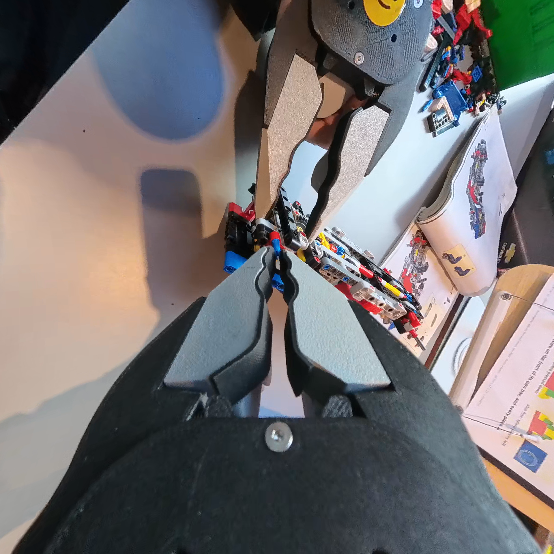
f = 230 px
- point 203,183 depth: 21.5 centimetres
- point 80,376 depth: 19.2 centimetres
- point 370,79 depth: 14.2 centimetres
